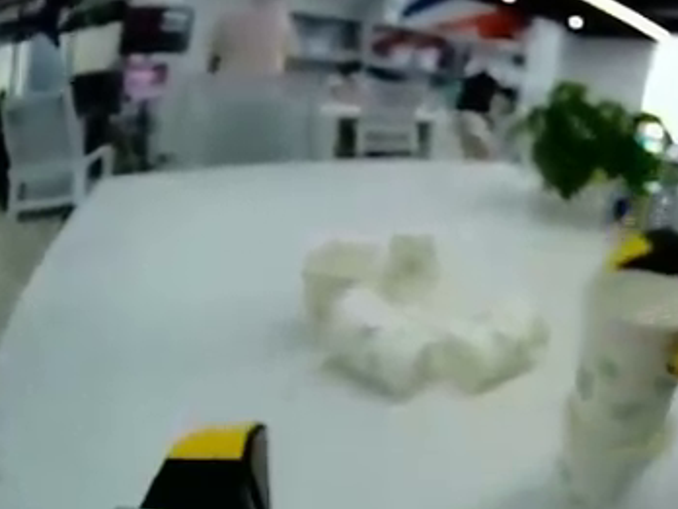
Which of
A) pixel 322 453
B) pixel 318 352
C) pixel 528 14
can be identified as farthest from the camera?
pixel 528 14

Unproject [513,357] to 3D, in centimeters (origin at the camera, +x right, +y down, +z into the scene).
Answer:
(14.9, 9.3, 33.4)

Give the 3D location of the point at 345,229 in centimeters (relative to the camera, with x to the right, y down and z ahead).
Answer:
(1.1, -4.2, 70.6)

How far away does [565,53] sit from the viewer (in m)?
5.45

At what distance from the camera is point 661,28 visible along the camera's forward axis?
3847mm

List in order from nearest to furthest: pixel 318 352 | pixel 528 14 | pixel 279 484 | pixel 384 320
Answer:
pixel 279 484 → pixel 384 320 → pixel 318 352 → pixel 528 14

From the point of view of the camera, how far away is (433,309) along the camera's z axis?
1.535ft

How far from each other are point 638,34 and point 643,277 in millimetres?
6542

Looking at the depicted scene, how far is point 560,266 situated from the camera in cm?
57.7

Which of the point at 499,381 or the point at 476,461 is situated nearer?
the point at 476,461

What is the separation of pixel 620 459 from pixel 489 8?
6.42m

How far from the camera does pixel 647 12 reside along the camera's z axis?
3510 mm

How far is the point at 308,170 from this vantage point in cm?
111.0

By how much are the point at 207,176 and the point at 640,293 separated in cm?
102.7

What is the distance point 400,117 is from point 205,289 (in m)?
2.83

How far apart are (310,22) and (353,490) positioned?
5.43 metres

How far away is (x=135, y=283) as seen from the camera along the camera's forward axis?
0.51 meters

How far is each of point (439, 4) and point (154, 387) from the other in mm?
5971

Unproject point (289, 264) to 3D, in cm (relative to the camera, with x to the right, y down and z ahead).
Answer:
(-7.0, 1.3, 57.7)

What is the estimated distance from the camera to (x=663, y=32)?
152.73 inches

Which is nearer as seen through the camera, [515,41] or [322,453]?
[322,453]

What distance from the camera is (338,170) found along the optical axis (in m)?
1.12

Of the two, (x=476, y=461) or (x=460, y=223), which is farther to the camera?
(x=460, y=223)
